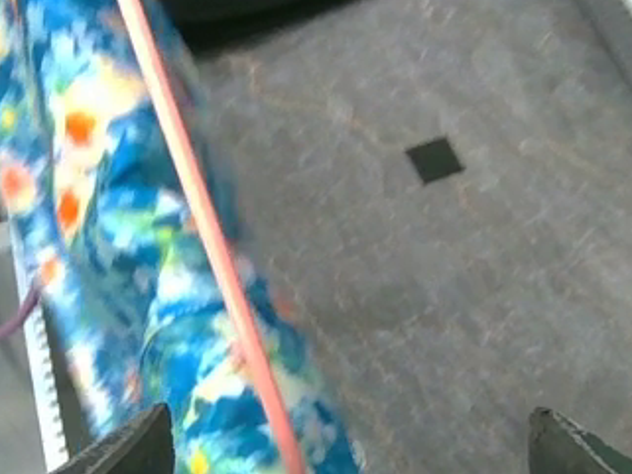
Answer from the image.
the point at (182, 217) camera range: 9.7 in
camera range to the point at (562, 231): 22.3 in
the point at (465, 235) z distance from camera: 22.4 in
